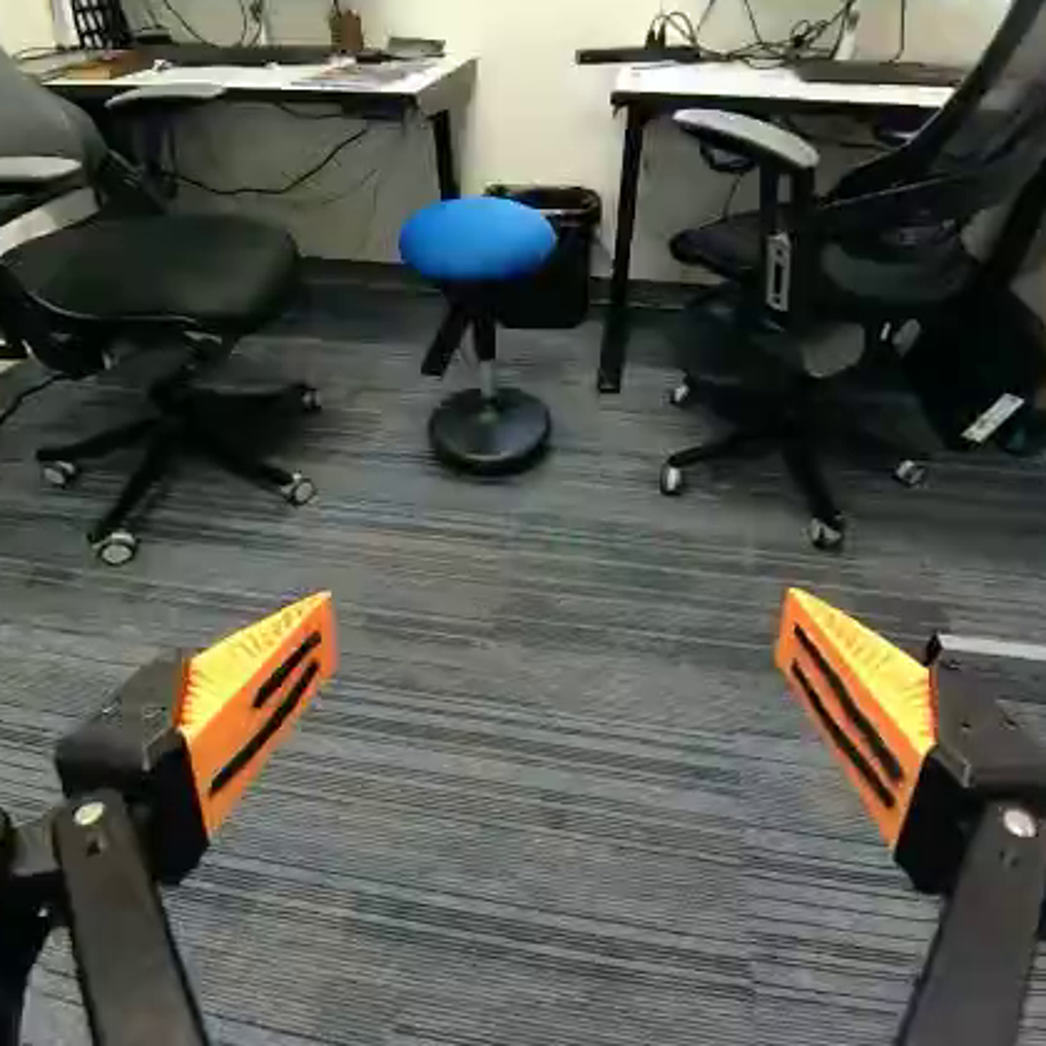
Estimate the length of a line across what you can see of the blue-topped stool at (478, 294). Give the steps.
Real size ≈ 60.0 cm
Endpoints: (478, 197), (478, 471)
Size in pixels = 471 - 197 = 274 px
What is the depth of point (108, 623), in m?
1.161
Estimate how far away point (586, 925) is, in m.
0.808
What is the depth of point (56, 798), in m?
0.915
